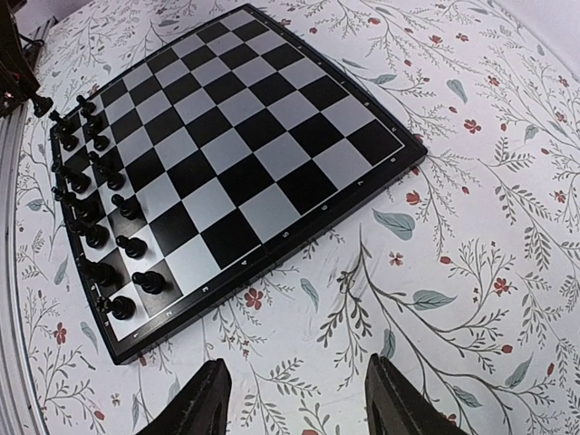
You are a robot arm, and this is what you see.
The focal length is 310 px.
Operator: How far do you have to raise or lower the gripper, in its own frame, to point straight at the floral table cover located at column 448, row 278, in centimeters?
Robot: down 3.7
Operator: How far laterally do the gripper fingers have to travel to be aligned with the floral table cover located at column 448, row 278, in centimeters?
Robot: right 11.0
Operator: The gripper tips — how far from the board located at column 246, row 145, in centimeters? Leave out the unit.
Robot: 17.7
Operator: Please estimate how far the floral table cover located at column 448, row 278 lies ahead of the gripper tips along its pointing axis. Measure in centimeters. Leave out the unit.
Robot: 9.6
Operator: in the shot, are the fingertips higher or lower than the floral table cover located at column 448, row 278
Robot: lower
